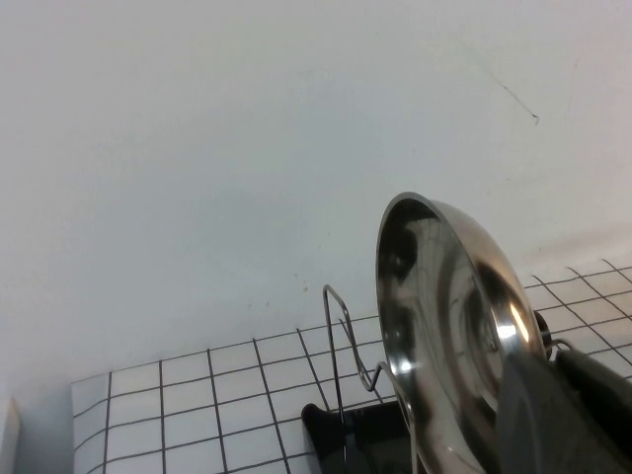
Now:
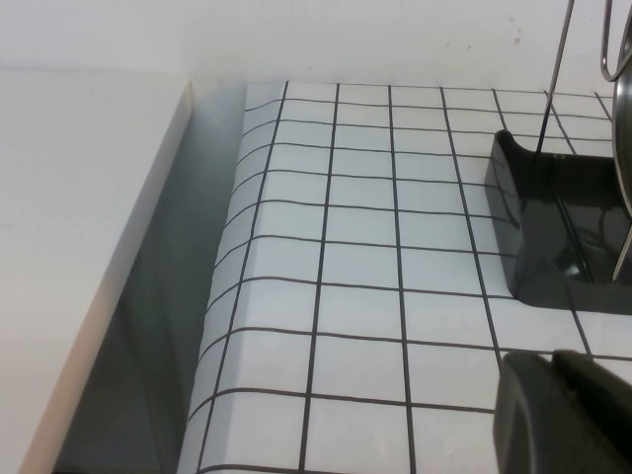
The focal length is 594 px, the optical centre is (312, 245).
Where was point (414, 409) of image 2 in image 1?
out of view
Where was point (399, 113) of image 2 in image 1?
[221, 383]
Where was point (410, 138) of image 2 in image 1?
[234, 413]
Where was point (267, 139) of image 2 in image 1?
[99, 457]
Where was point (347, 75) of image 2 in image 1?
[167, 350]
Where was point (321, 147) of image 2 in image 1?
[153, 452]
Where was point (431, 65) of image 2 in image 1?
[240, 325]
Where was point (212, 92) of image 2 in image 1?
[37, 400]
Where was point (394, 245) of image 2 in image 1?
out of view
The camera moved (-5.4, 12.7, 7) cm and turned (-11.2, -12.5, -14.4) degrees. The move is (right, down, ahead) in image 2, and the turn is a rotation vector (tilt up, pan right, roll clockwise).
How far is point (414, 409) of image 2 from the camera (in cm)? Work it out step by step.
Same point in image 1: out of view, so can't triangulate
Depth by eye ~ 29.3 cm
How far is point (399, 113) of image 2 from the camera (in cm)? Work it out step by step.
Same point in image 1: (221, 383)
Lens distortion: small
With the camera's turn undone = (221, 383) rotated by (11.2, 12.5, 14.4) degrees = (335, 254)
Disparity in y = 254 - 113 = 141 px
Pixels from centre = 254 - 245 = 9 px
Depth = (focal length * move down - pixels from centre * move ahead) / disparity = (594 * 12.7 - 9 * 7) / 141 = (7543.8 - 63) / 141 = 7480.8 / 141 = 53.1 cm
